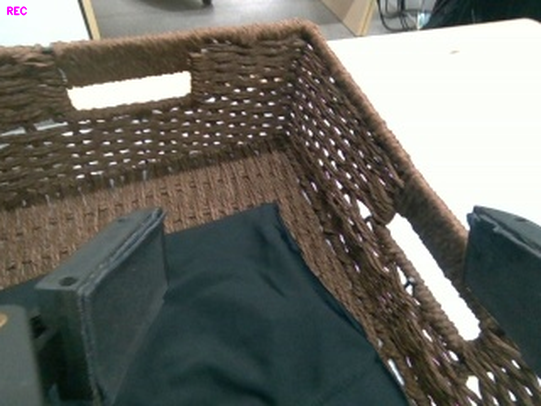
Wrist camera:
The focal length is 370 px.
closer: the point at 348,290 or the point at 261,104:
The point at 348,290
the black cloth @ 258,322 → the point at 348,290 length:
3in
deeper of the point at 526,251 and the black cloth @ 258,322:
The black cloth @ 258,322
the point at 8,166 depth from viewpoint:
10in
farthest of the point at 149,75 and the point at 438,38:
The point at 438,38
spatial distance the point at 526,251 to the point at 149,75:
9in
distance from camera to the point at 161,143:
12in
